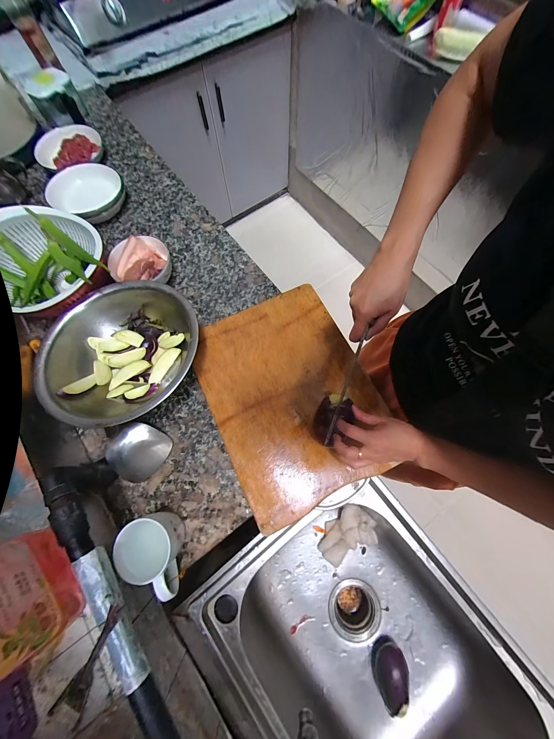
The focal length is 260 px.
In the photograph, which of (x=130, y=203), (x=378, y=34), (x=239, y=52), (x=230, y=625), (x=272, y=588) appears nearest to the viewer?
(x=230, y=625)

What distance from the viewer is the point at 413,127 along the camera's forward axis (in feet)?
3.098

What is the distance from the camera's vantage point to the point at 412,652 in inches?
20.54

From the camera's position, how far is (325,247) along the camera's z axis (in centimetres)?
160.1

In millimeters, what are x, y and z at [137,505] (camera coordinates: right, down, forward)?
(-239, 233, 440)

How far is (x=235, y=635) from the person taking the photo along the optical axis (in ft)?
1.317

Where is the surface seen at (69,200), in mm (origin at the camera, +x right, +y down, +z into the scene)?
(-490, -399, 608)

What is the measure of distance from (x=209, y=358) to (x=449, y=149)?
447mm

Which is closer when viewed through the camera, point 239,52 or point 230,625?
point 230,625

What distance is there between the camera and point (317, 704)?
18.86 inches

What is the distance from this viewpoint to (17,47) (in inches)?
34.68

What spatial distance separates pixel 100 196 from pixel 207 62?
0.820 metres

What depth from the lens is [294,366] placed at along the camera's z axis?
0.498 meters

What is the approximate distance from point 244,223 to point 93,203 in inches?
43.66

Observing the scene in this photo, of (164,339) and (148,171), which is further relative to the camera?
(148,171)

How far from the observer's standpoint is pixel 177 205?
0.651 metres

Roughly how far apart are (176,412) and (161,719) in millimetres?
367

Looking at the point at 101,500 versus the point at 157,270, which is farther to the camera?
the point at 157,270

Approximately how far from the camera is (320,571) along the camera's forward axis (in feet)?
1.858

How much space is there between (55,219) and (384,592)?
41.18 inches

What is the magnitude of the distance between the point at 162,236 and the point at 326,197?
1.118 metres

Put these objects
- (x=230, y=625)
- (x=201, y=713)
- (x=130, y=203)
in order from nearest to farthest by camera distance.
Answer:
1. (x=201, y=713)
2. (x=230, y=625)
3. (x=130, y=203)

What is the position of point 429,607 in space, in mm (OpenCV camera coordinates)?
(314, 490, 530)
